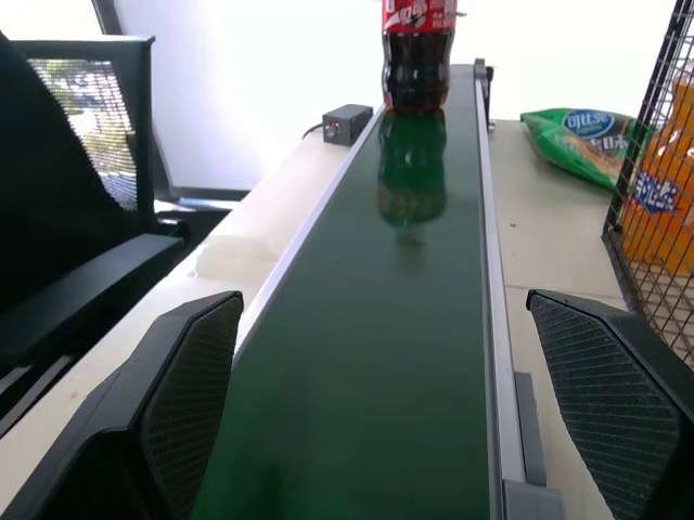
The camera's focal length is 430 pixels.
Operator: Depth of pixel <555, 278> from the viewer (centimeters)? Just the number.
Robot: 30.4
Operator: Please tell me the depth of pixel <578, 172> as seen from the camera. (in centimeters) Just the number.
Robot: 41.5
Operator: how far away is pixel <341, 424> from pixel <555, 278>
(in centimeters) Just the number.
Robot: 24.0
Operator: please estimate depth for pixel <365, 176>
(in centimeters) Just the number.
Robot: 26.7
